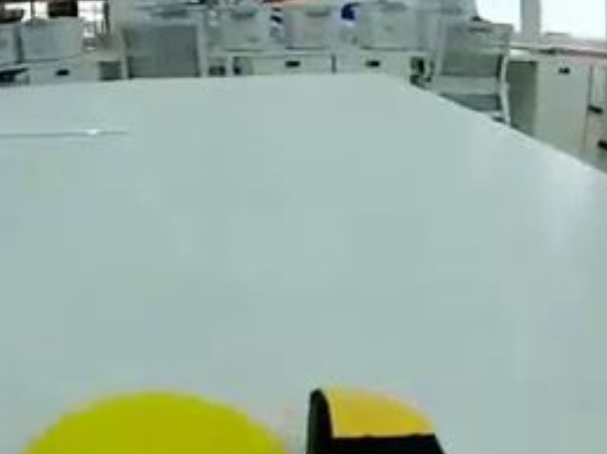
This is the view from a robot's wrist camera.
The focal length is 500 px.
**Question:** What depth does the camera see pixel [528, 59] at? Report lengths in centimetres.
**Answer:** 244cm.

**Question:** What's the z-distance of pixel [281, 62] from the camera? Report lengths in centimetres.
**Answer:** 236cm.

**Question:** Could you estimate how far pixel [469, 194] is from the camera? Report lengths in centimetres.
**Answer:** 34cm.

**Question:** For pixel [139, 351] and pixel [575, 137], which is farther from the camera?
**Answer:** Pixel [575, 137].

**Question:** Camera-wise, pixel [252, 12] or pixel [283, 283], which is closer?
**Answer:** Pixel [283, 283].

